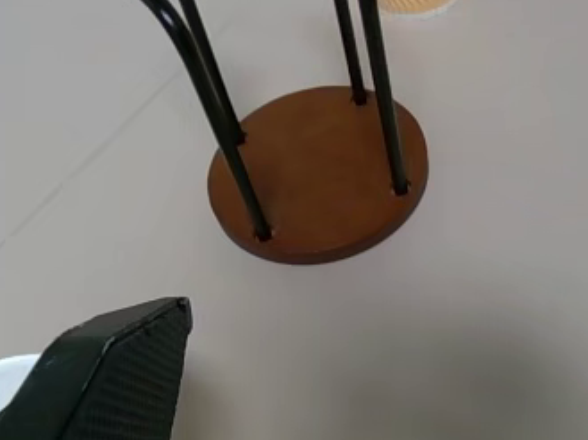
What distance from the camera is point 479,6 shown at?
0.39 meters

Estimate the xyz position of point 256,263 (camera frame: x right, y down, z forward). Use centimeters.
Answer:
(-1.6, 1.9, 31.0)

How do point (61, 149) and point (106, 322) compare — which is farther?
point (61, 149)

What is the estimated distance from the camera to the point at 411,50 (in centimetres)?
37.6

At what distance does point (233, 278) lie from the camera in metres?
0.31

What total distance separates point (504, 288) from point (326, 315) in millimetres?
73

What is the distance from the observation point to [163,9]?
0.23 metres

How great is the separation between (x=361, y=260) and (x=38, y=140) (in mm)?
200

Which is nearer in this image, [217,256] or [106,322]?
[106,322]

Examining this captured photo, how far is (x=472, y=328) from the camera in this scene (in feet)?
0.88

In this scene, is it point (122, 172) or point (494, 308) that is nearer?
point (494, 308)

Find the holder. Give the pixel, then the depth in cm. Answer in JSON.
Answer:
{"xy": [311, 158], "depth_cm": 32.4}

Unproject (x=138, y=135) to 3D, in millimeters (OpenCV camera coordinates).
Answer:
(-81, -44, 379)

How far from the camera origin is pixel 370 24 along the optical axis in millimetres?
247

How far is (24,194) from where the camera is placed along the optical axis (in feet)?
1.22

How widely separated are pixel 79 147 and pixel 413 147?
0.18 meters

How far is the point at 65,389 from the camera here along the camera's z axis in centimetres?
7.0

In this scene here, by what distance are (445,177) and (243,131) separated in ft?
0.32
